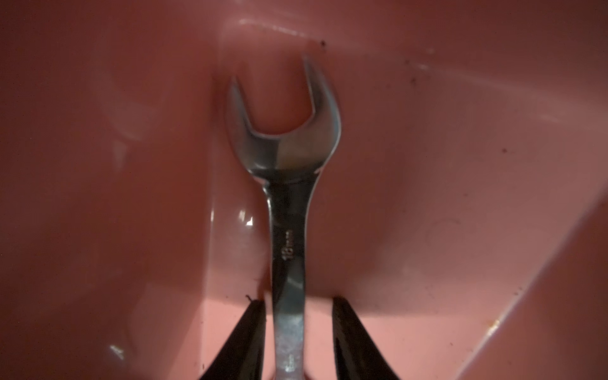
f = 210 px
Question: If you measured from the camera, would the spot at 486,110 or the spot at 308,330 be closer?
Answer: The spot at 486,110.

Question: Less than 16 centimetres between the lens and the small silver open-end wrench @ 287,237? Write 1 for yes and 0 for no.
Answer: 1

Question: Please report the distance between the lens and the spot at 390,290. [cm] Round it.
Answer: 9 centimetres.

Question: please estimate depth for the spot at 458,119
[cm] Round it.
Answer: 6 centimetres.

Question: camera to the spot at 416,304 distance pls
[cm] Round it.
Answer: 9 centimetres.

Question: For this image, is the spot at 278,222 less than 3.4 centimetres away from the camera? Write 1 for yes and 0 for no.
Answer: 0

